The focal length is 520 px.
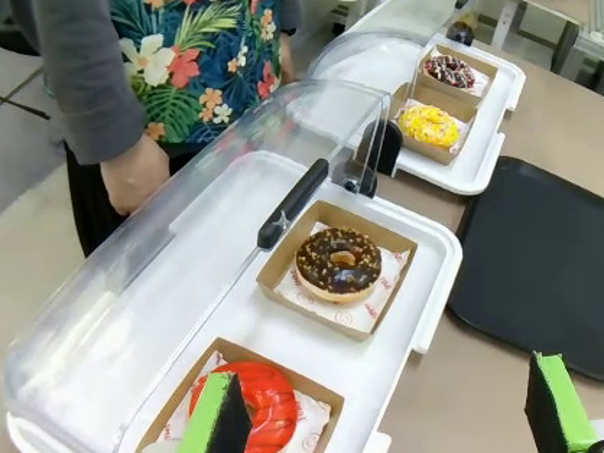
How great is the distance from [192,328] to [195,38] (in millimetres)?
324

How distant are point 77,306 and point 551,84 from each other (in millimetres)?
1011

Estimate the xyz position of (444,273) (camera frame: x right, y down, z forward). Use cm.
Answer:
(16.0, 5.3, 57.2)

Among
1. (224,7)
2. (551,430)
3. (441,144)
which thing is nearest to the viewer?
(551,430)

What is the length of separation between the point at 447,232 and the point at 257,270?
0.23 m

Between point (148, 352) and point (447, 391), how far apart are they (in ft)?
0.98

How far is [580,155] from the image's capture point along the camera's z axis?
82.5cm

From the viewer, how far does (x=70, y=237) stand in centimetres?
178.3

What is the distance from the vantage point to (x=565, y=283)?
0.61m

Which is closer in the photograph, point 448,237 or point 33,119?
point 448,237

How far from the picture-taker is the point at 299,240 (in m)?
0.59

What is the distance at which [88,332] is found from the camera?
0.47 m

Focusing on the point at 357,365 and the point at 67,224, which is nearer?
the point at 357,365

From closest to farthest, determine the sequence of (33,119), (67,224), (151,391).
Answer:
(151,391) → (67,224) → (33,119)

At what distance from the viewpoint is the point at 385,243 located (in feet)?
1.96

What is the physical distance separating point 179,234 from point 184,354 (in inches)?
5.89

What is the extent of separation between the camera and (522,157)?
2.612 ft

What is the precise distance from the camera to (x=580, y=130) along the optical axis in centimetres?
88.8

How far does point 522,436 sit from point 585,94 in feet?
2.81

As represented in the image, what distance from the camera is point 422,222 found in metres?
0.62

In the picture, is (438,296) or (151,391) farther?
(438,296)

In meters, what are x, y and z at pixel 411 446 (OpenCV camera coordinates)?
(0.098, 0.206, 0.448)

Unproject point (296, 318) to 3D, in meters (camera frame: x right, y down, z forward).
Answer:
(-0.006, 0.094, 0.530)
